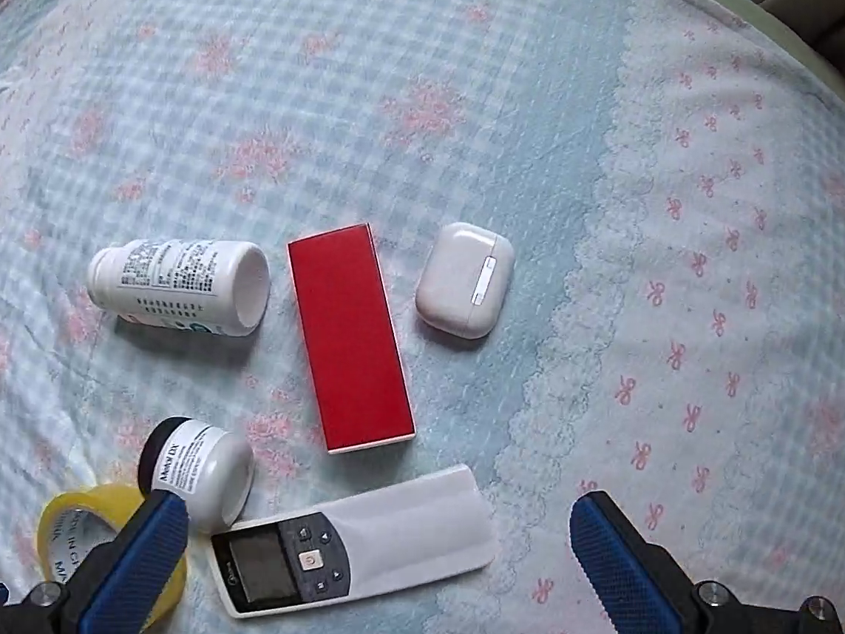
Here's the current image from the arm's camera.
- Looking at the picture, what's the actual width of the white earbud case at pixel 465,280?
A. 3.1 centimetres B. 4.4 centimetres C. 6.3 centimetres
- B
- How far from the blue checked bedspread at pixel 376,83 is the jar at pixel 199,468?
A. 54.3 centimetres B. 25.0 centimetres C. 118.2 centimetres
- B
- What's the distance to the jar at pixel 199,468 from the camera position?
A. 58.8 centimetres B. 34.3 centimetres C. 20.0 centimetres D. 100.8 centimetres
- C
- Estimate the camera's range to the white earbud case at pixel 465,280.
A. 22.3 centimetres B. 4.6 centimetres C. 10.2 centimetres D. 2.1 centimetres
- A
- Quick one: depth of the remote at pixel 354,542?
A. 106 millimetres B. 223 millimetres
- B
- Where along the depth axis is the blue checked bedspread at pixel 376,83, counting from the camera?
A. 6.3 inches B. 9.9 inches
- B
